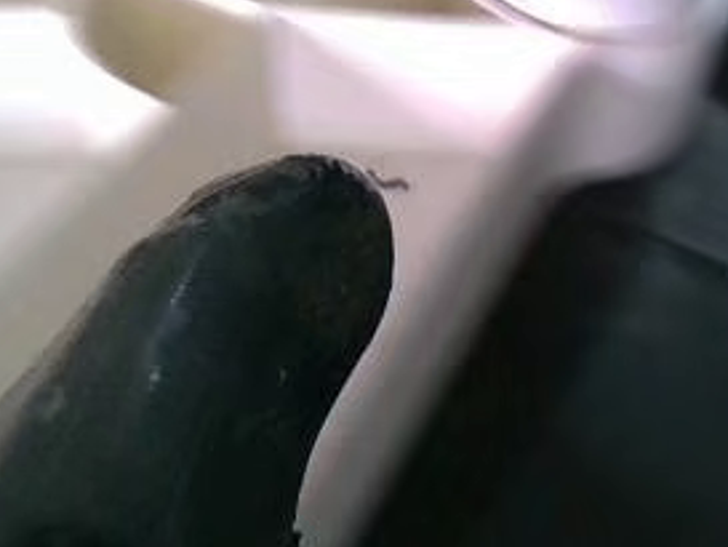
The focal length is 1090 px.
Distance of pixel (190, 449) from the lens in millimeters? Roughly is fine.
Roughly 66 mm
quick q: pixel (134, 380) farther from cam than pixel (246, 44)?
Nope
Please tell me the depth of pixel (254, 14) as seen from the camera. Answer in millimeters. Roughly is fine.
Roughly 203 mm
